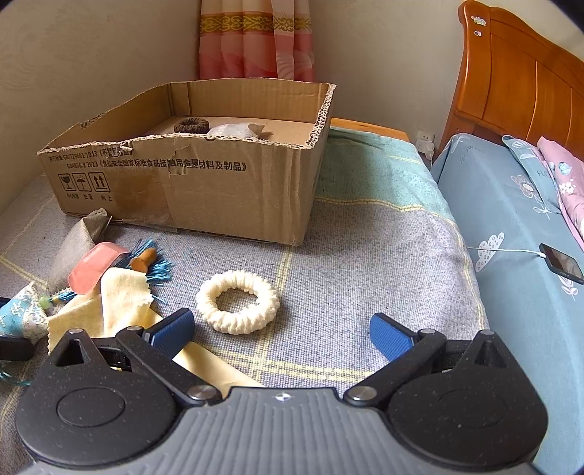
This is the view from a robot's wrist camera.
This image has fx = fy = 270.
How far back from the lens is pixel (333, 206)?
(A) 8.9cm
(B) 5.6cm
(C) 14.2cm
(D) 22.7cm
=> (D) 22.7cm
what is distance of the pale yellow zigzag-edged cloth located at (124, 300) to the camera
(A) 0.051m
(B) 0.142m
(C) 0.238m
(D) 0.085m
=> (B) 0.142m
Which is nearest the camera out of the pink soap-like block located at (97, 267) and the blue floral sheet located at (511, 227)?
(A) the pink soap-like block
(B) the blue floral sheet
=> (A) the pink soap-like block
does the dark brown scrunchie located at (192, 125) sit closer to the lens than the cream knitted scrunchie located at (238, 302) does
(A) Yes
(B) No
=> (B) No
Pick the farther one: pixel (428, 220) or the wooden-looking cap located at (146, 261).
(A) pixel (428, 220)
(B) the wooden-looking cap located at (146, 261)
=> (A) pixel (428, 220)
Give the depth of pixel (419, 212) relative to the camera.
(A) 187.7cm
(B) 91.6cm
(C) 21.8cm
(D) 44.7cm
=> (C) 21.8cm
